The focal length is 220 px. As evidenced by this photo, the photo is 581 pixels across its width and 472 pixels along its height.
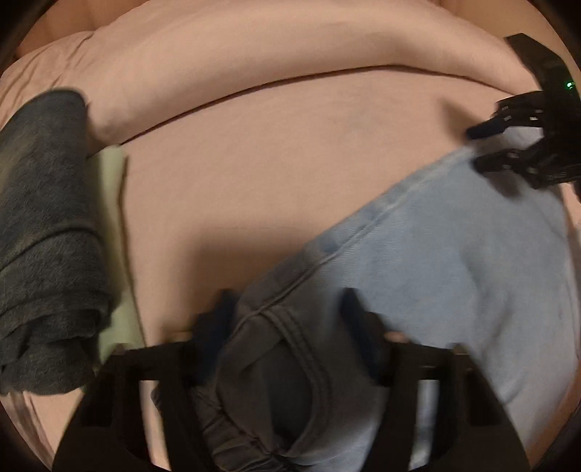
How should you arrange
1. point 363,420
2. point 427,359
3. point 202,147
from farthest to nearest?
point 202,147, point 363,420, point 427,359

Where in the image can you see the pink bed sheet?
(254, 181)

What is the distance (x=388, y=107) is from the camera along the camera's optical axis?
0.153m

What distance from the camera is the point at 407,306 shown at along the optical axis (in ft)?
0.359

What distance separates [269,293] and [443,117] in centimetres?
21.6

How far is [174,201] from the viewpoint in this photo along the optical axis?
0.431 ft

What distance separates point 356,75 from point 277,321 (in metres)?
0.223

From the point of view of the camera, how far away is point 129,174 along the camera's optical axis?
5.59 inches

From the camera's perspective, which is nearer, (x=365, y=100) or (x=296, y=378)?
(x=296, y=378)

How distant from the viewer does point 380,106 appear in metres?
0.153

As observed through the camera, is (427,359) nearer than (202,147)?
Yes

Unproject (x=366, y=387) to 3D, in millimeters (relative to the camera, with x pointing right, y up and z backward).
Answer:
(41, -79, -94)

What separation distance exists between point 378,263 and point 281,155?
0.089 m

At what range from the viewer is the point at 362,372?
0.317ft

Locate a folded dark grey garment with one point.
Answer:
[43, 218]

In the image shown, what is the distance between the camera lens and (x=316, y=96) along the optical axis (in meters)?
0.157

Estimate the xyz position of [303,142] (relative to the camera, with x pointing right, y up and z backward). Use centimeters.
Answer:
(1.0, 6.5, -14.1)

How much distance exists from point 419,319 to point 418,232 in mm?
52

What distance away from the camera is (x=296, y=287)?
108 millimetres
